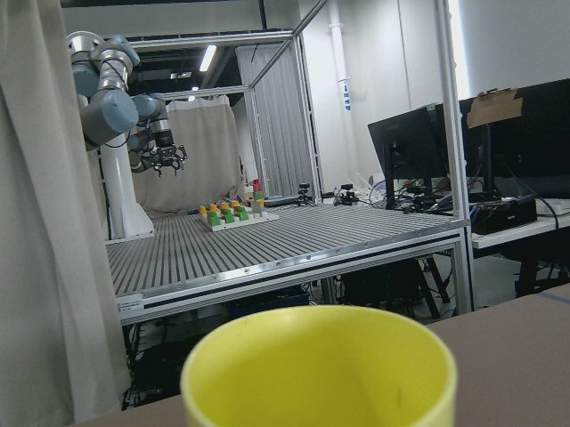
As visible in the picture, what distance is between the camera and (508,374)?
0.338 meters

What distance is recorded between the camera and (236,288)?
0.995 meters

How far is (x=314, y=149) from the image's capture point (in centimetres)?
224.3

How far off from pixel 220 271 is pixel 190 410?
888 mm

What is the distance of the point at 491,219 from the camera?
1263 mm

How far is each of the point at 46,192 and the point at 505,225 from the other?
1.236 meters

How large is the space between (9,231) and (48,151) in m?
0.177

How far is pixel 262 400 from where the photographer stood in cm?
14.8

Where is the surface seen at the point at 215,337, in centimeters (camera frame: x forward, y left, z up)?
(14.0, 2.4, -4.1)

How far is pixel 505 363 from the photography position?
1.159ft

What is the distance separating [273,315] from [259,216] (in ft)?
5.504

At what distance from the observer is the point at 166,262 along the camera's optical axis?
1211 millimetres

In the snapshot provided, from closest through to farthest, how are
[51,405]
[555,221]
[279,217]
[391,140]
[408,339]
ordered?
1. [408,339]
2. [51,405]
3. [555,221]
4. [279,217]
5. [391,140]

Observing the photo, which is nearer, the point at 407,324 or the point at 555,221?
the point at 407,324

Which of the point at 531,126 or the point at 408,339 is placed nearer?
the point at 408,339

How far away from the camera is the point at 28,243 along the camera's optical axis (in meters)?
0.825

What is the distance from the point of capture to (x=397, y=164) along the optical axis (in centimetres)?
207.8

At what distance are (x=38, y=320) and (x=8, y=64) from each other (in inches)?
19.82

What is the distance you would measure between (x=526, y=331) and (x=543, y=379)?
8.8 cm

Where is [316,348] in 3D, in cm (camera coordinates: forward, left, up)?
(15.6, -1.2, -5.0)

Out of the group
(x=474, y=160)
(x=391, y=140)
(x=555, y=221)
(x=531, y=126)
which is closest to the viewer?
(x=555, y=221)

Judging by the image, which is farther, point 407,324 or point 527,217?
point 527,217

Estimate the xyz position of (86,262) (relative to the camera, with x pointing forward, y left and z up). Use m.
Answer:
(0.809, 0.388, -0.092)
